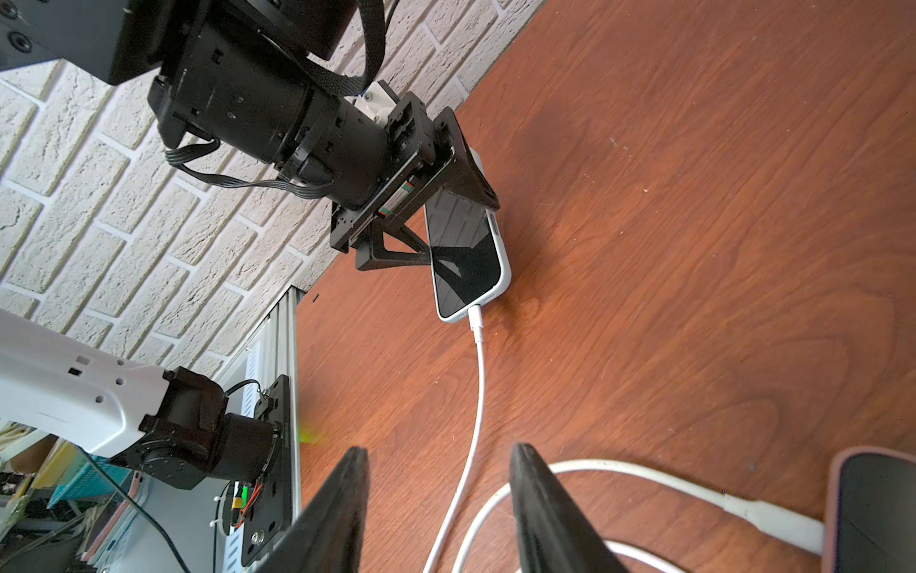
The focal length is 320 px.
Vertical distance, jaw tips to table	13cm.
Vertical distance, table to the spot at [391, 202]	12cm.
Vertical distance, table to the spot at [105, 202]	28cm.
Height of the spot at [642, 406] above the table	0cm.
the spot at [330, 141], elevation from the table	17cm.
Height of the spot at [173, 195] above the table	23cm.
